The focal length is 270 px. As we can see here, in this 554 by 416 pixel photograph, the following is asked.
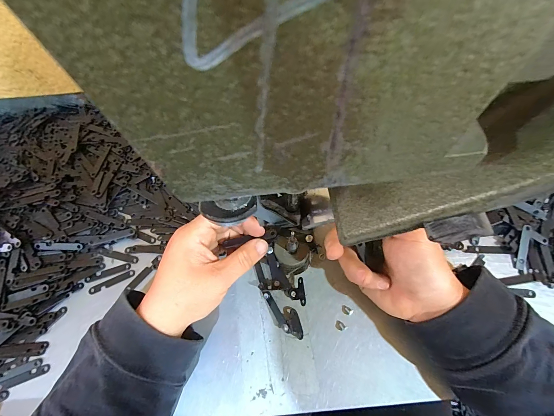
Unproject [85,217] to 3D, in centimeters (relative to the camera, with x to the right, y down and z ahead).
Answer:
(-23.2, 1.1, 33.0)

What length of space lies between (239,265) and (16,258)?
27.3 cm

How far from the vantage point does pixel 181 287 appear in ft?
0.70

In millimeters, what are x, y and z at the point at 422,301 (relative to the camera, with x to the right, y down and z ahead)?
(117, 75, 219)

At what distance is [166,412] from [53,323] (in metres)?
0.17

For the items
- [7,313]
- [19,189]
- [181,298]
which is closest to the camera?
[181,298]

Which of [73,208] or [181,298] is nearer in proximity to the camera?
[181,298]

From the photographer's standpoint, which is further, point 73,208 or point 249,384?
point 73,208

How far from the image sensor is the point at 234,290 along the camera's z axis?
0.30m

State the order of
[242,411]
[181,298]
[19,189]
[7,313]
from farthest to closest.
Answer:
1. [19,189]
2. [7,313]
3. [242,411]
4. [181,298]

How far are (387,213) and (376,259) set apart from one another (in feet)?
0.43

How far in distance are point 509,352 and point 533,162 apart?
18.3cm

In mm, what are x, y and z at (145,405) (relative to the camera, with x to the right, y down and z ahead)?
(-105, 157, 218)

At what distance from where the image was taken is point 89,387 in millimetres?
205

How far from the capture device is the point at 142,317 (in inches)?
8.64

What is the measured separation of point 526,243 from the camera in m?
0.30

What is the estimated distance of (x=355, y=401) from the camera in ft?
0.84

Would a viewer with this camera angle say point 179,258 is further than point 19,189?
No

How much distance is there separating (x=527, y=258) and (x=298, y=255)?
246mm

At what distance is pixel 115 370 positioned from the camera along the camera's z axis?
0.677ft

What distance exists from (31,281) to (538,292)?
0.54 m

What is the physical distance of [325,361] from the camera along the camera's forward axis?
26.8 centimetres

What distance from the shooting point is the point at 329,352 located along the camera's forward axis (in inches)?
10.67
